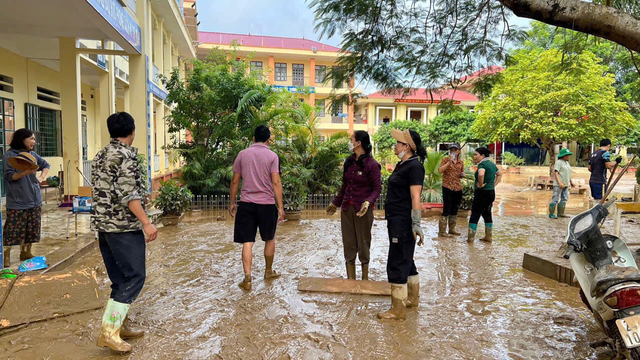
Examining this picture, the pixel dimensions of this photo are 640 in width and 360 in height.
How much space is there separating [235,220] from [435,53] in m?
4.34

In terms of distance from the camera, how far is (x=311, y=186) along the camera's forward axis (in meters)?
11.4

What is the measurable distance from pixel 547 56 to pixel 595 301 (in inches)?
939

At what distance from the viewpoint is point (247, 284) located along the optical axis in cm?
457

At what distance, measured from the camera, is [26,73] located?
37.0 ft

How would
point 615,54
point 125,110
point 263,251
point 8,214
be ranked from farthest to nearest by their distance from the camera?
point 125,110, point 615,54, point 263,251, point 8,214

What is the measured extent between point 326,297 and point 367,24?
4.32 metres

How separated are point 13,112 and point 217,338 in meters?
10.2

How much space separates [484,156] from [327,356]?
201 inches

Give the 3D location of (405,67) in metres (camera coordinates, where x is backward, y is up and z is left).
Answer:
(-6.70, 1.83, -1.40)

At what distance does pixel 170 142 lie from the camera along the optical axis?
73.6 ft

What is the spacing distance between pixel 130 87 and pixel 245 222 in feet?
26.3

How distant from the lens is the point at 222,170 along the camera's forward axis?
1057cm

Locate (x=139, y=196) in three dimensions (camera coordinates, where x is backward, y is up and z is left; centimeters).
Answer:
(-312, -13, 137)

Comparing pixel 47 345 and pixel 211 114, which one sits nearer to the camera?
pixel 47 345

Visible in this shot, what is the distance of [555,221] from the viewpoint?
31.8 ft

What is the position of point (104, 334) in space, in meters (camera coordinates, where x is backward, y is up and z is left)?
(-3.05, -1.15, 1.60)

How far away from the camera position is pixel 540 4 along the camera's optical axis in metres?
4.09

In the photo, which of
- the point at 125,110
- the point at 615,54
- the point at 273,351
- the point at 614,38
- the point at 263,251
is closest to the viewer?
the point at 273,351

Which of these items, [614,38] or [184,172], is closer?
[614,38]

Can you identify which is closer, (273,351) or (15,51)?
(273,351)

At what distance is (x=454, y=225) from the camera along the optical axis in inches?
311

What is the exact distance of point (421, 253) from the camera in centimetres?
644
